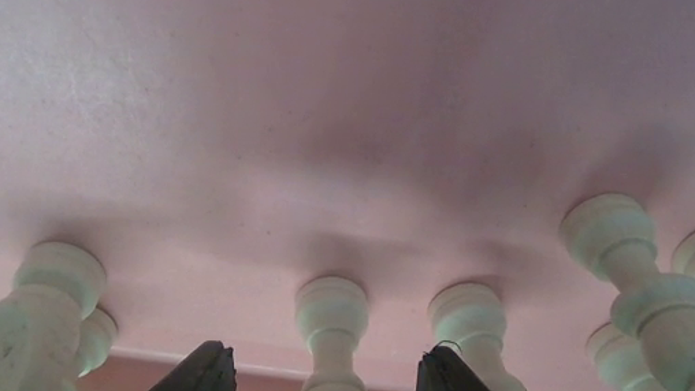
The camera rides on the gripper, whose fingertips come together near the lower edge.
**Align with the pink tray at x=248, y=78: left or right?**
left

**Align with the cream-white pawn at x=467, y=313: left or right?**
right

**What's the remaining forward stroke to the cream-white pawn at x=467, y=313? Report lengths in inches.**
0.8

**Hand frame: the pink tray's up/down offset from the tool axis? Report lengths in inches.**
1.9 up

